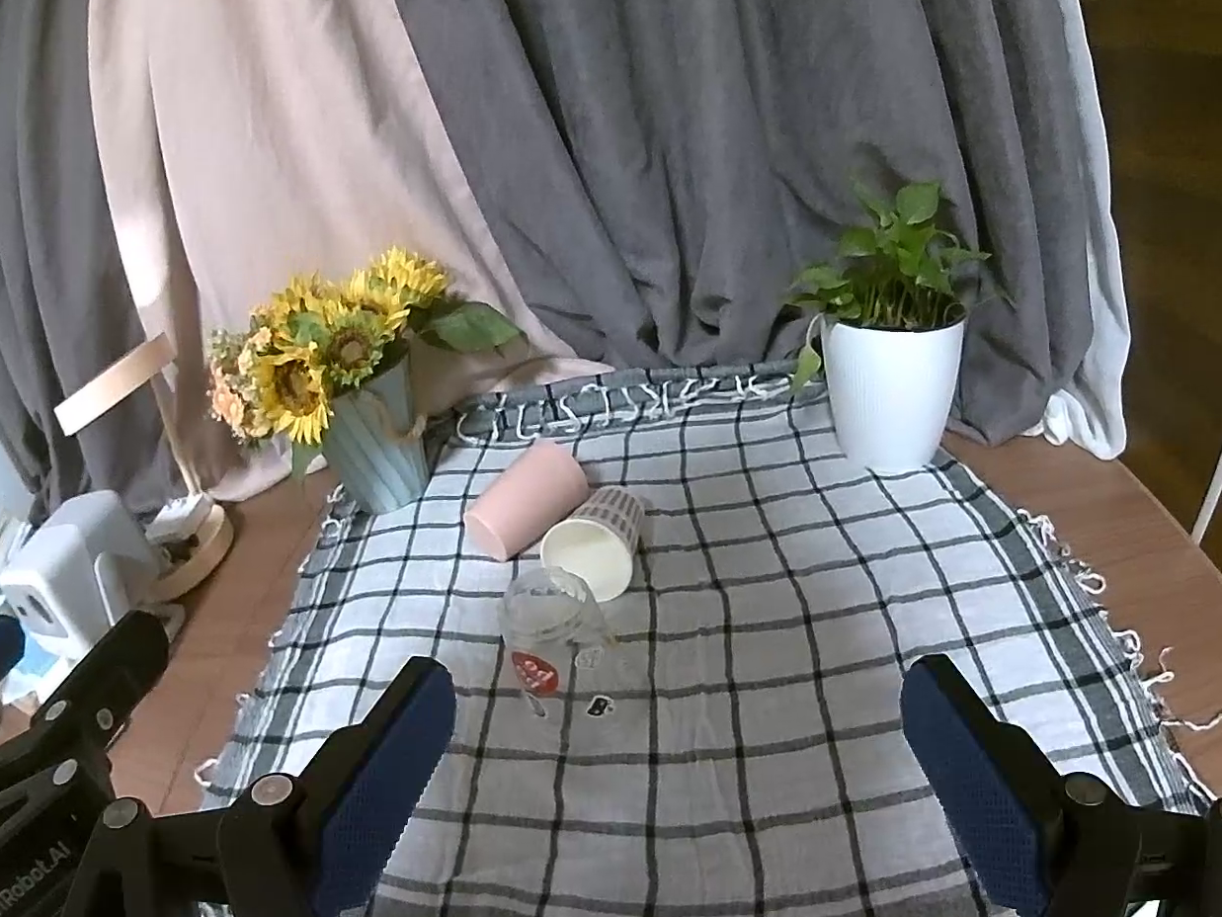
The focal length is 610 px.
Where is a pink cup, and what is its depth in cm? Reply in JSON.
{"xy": [539, 488], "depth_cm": 54.8}
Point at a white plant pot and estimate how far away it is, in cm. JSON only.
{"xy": [891, 381], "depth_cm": 51.9}
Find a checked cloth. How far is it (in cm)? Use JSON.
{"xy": [731, 840], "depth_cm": 31.0}
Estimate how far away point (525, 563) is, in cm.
54.3
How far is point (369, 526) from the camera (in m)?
0.630
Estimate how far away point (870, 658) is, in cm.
40.4
